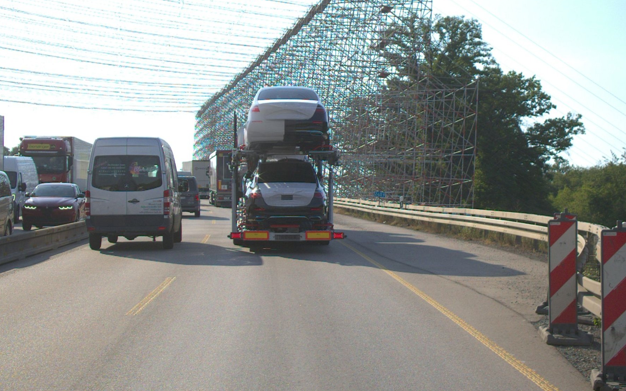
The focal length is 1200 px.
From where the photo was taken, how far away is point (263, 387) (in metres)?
9.02

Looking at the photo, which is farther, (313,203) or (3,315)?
(313,203)

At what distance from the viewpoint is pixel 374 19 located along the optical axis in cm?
7702

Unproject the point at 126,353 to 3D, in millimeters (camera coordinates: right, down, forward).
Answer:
(-1670, 1410, 10792)

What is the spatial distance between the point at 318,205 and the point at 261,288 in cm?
843

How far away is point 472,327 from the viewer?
42.9 ft

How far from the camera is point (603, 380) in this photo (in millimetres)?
9125

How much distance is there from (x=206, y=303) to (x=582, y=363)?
599cm

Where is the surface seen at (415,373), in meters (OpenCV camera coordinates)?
(0.84, 1.45, 9.86)

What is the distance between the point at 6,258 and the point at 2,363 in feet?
40.2

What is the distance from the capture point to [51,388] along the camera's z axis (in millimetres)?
8952

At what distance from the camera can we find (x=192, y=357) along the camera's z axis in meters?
10.6

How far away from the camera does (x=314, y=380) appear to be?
371 inches

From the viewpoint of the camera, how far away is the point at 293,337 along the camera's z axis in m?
12.1

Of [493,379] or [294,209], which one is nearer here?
[493,379]

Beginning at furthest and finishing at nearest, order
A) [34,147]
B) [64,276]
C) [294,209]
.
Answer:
1. [34,147]
2. [294,209]
3. [64,276]

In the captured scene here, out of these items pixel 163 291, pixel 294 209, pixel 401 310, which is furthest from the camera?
pixel 294 209

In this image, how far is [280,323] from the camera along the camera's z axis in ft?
44.0

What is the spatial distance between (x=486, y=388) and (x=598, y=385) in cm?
92

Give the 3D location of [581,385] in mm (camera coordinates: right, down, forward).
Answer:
(2092, 1469, 9402)

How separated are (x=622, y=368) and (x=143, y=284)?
34.3 feet

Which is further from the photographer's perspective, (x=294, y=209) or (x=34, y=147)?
(x=34, y=147)

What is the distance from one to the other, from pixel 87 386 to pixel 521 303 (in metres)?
8.14
